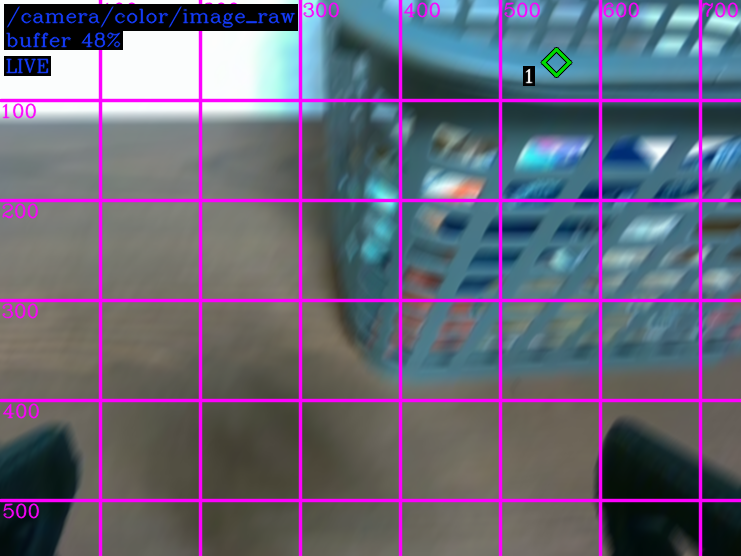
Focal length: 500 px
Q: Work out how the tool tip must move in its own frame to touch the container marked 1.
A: right: 7.6 cm, up: 6.5 cm and forward: 9.6 cm
